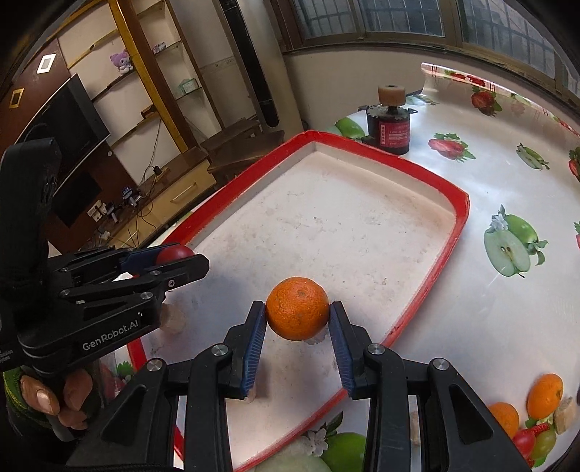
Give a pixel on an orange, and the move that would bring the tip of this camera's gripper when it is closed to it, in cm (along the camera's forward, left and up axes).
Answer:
[297,308], offset (-2.1, 0.0, 0.8)

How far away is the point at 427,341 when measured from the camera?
4.92 inches

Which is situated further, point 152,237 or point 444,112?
point 152,237

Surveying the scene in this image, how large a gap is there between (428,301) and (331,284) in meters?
0.076

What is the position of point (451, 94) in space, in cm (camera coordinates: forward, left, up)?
(30.9, -34.4, 34.3)

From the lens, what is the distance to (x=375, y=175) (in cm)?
22.1

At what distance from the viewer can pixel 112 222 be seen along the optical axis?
1.323m

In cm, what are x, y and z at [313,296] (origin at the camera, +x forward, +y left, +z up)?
(11.3, -0.9, -2.4)

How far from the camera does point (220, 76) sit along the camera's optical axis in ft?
4.705

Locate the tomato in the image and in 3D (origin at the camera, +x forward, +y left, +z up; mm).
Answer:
(172, 253), at (156, 96, -3)

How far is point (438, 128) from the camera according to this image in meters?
0.275

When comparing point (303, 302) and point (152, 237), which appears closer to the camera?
point (303, 302)

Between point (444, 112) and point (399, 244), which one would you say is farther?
point (444, 112)

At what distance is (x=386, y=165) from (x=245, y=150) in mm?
962

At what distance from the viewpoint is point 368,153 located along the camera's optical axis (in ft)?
0.698

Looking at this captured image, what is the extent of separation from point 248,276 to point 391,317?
119 millimetres

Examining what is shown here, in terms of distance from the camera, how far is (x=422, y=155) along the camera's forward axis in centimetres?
24.1

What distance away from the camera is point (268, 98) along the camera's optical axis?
4.809 feet

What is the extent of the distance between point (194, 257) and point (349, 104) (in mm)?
1753
